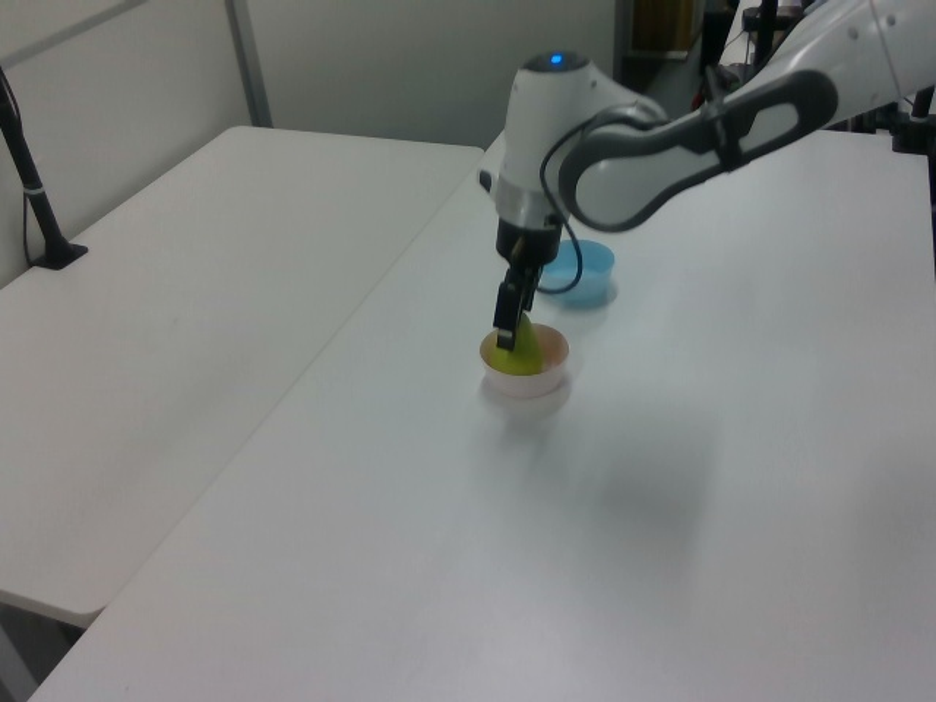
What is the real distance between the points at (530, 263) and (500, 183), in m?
0.099
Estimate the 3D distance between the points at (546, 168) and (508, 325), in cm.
19.1
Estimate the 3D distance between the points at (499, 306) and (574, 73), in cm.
27.1
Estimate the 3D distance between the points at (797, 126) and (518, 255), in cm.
33.6
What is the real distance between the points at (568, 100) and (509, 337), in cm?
29.1
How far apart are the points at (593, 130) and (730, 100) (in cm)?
13.6
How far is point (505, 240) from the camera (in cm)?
101.5
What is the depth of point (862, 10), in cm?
77.7
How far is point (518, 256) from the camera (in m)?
1.015
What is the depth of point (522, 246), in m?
1.006
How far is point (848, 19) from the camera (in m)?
0.780
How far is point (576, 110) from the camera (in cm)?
90.9
